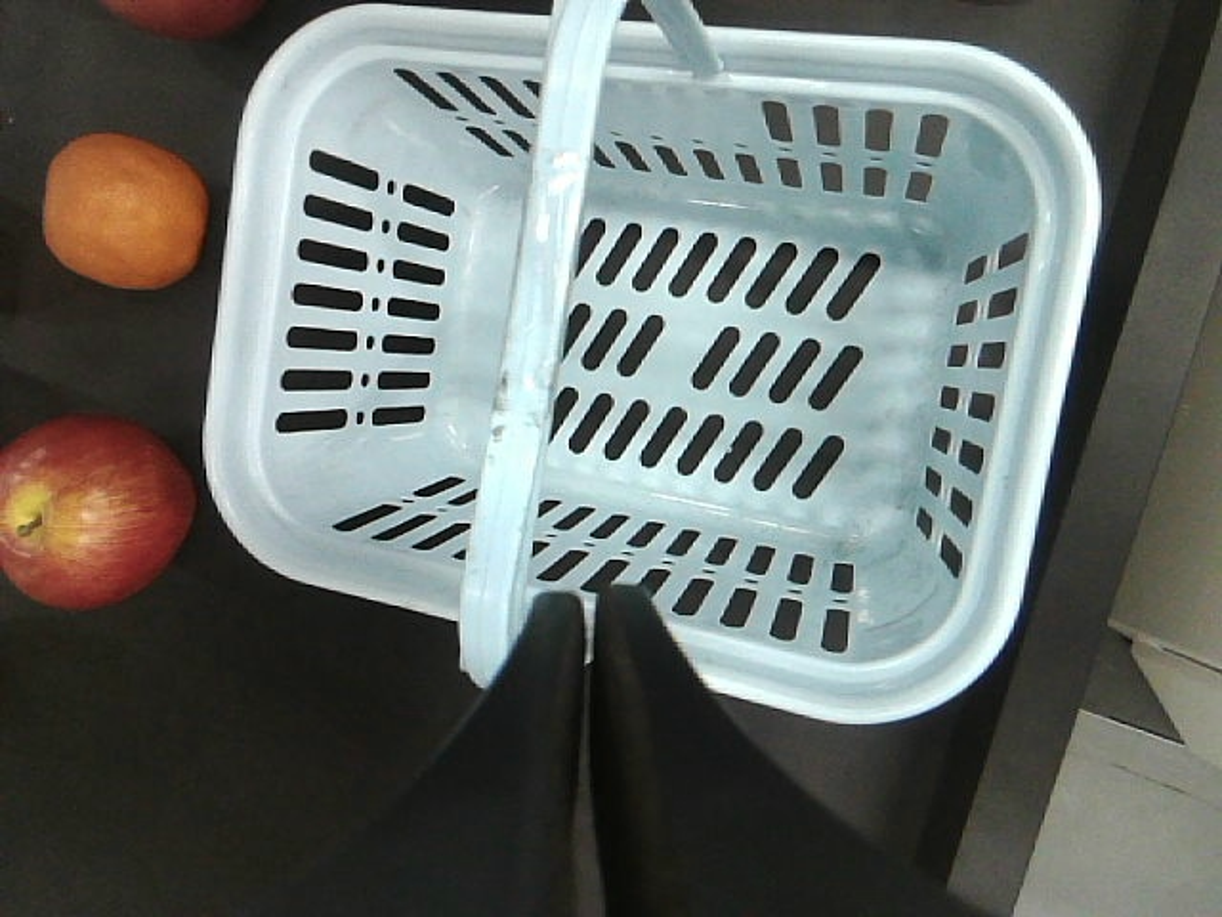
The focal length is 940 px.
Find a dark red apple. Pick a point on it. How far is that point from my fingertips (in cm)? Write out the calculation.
Where the fingertips would meet: pixel (587, 655), depth ≈ 12.0 cm
Dark red apple: pixel (96, 495), depth ≈ 44.2 cm
Forward = object depth − fingertip depth = 44.2 − 12.0 = 32.2 cm
Right of the fingertips ≈ -22.8 cm
Down from the fingertips ≈ 0.5 cm
Total distance = √(forward² + right² + down²) = √(32.2² + (-22.8)² + 0.5²) = 39.5 cm
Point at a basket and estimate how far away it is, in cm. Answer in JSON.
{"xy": [718, 342], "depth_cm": 42.6}
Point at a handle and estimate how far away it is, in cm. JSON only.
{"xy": [516, 505], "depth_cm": 19.8}
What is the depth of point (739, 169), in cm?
37.1
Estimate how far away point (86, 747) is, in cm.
54.2
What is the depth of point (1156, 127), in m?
0.351
